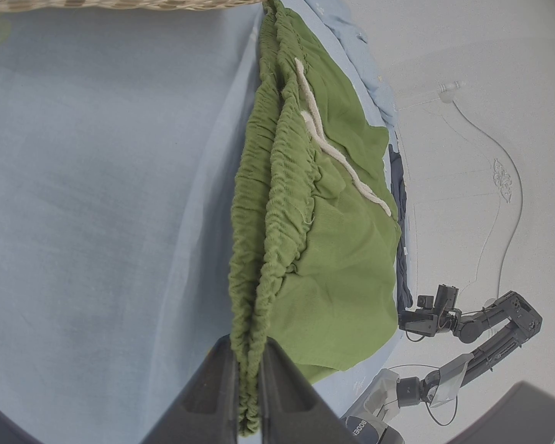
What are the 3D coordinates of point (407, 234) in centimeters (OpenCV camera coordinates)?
(60.8, 5.1, 85.5)

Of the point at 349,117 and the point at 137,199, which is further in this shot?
the point at 349,117

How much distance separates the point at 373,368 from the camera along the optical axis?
0.342m

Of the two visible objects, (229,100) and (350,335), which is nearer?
(229,100)

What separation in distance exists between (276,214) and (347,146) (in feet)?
0.532

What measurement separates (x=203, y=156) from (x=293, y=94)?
0.075 metres

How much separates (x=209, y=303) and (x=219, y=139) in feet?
0.285

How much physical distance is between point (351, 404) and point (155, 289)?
1.220 ft

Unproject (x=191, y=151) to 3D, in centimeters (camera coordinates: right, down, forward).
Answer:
(-4.1, -3.5, 8.8)

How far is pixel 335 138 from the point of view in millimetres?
190

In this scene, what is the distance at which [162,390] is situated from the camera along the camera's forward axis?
59 mm

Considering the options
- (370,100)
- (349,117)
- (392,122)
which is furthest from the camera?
(392,122)

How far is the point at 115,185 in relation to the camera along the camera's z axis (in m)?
0.060

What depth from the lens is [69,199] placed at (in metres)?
0.046

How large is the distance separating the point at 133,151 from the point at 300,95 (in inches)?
4.93

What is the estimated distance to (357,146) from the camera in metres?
0.229

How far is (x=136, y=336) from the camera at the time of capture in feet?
0.189

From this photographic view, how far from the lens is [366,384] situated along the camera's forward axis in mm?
307

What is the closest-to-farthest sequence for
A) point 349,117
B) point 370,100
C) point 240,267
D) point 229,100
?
point 240,267
point 229,100
point 349,117
point 370,100

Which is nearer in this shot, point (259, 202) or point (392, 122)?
point (259, 202)

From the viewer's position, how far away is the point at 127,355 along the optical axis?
0.173 feet

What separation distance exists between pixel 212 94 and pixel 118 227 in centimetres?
9.1

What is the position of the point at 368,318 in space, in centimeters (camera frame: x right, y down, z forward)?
(9.3, 9.4, 17.8)
